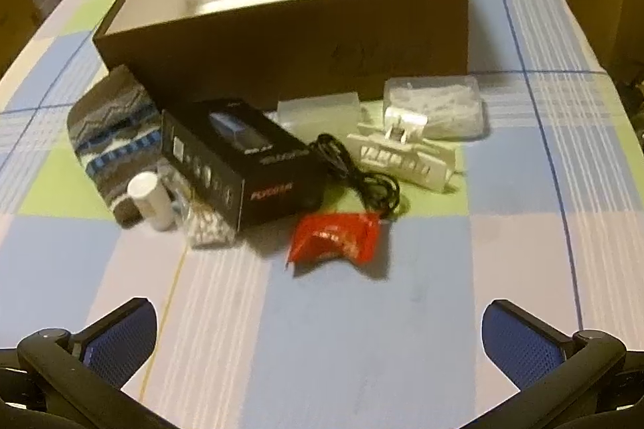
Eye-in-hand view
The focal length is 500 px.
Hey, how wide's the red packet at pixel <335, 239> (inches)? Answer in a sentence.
Side to side, the width of the red packet at pixel <335, 239> is about 1.3 in.
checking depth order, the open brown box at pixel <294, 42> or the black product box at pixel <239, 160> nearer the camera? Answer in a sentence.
Of the open brown box at pixel <294, 42> and the black product box at pixel <239, 160>, nearest the camera position is the black product box.
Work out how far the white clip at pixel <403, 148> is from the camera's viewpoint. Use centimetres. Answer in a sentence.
The estimated depth of the white clip at pixel <403, 148> from the camera is 37.9 cm.
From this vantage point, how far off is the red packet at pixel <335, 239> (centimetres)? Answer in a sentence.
The distance from the camera to the red packet at pixel <335, 239> is 34.1 cm.
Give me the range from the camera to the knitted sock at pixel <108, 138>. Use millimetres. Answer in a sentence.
The camera is separated from the knitted sock at pixel <108, 138> by 444 mm.
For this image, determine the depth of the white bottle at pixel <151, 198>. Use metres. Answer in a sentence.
In this image, the depth of the white bottle at pixel <151, 198> is roughly 0.383 m.
